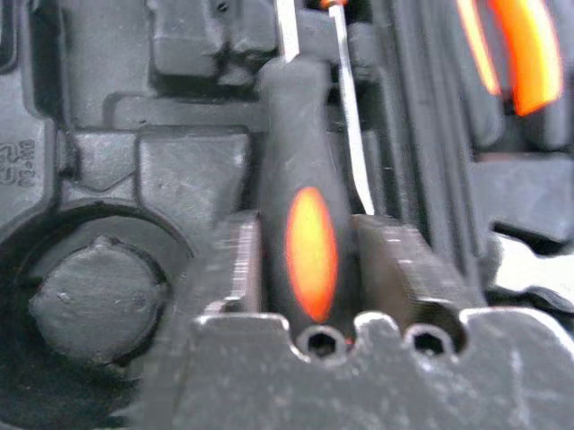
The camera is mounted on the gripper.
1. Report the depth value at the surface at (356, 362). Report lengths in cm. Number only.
4.6
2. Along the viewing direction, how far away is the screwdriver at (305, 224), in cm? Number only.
8.5
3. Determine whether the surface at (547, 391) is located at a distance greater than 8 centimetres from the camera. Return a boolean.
False
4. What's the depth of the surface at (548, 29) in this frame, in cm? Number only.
14.5
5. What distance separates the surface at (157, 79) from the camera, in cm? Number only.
11.8
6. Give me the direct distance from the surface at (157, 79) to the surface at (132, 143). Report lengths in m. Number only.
0.025
